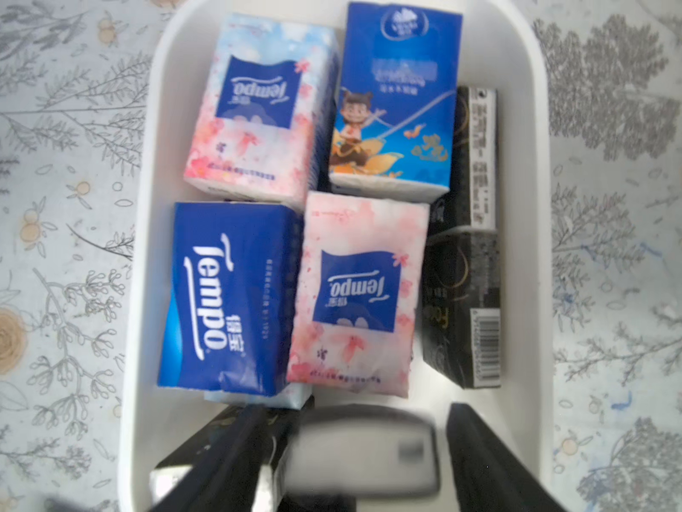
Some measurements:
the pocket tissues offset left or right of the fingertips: 2 in to the left.
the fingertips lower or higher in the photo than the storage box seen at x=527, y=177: Lower.
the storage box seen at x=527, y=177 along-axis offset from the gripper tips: 2 in.
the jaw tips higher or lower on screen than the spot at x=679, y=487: Higher.
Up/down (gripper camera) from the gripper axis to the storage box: Up.
